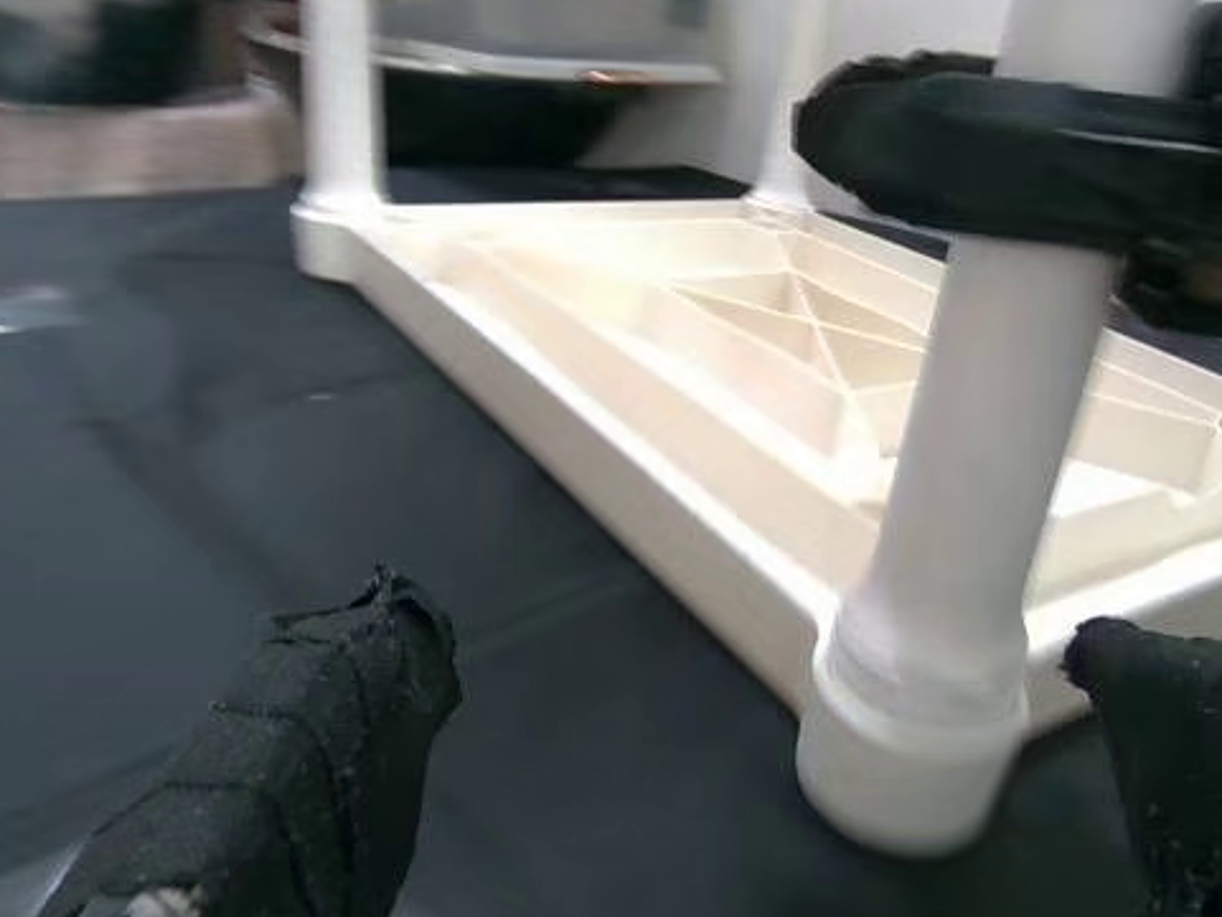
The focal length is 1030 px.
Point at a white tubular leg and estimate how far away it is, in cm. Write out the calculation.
Location: (336, 67)
Edges: (303, 93), (374, 93)
Apparent span = 374 − 303 = 71 px
Actual span ≈ 3.4 cm
Distance = focal length × actual span ÷ apparent span = 1030 × 3.4 ÷ 71 = 49.3 cm
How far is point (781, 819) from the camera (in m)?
0.236
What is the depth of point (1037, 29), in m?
0.156
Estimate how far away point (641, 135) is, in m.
0.913
